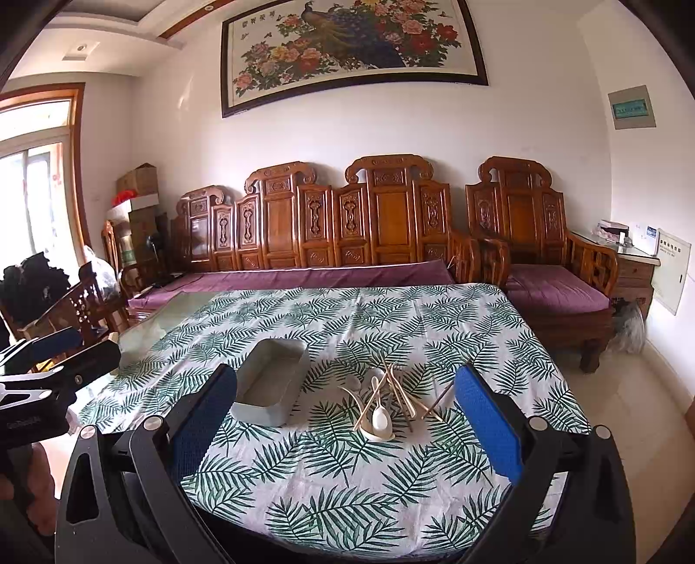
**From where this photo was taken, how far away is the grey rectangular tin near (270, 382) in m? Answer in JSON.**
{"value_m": 0.53}

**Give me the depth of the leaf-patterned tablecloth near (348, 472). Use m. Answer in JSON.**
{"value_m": 0.32}

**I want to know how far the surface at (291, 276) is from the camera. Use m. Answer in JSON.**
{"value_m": 1.49}

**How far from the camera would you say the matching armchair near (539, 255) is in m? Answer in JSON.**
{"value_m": 1.31}

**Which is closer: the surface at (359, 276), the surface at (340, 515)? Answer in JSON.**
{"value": "surface at (340, 515)"}

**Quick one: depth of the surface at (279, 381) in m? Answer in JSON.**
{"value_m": 0.53}

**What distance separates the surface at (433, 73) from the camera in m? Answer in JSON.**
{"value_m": 1.15}

